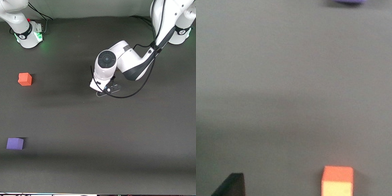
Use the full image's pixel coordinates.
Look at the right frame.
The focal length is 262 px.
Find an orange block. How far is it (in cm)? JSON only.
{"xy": [338, 187], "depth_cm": 53.4}
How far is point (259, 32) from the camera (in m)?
0.533
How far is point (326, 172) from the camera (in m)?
0.566
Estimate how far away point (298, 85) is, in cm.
55.1
